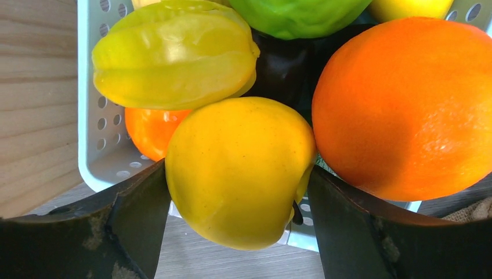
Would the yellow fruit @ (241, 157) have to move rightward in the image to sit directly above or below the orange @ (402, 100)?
yes
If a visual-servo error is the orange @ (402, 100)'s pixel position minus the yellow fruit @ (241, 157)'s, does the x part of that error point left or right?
right
